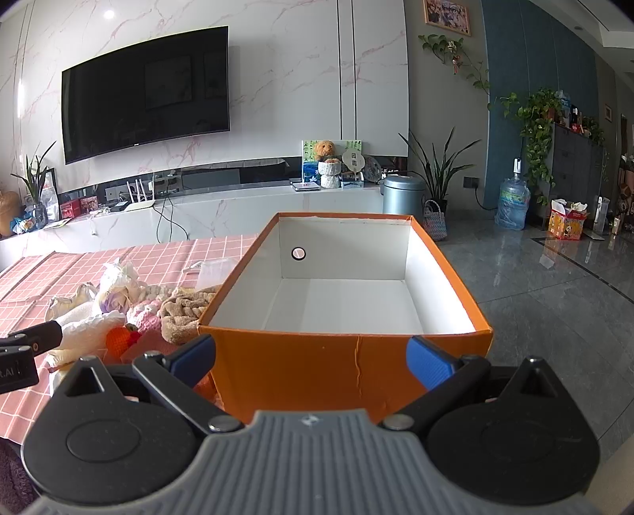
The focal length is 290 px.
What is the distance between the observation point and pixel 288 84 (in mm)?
1570

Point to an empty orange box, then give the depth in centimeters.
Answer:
(349, 357), 18.9 centimeters

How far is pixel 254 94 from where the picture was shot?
1560 mm

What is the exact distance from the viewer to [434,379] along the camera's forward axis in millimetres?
99

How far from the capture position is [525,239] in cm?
181.7

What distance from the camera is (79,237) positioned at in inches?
56.99

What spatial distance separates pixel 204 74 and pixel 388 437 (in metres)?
1.856

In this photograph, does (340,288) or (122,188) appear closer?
(340,288)

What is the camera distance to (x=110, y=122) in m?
1.354

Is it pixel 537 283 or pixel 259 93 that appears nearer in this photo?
pixel 537 283

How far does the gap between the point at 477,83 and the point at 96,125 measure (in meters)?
2.682

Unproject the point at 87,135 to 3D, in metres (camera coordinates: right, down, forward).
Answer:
(-1.444, -0.838, 1.343)

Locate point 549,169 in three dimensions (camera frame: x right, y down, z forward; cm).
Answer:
(194.6, -80.0, 176.8)

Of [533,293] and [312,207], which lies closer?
[533,293]

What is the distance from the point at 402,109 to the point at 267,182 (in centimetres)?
103.6

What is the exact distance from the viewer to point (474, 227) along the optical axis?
6.594 feet

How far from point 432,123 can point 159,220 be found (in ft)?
6.238

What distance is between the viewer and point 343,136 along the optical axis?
1.764 meters
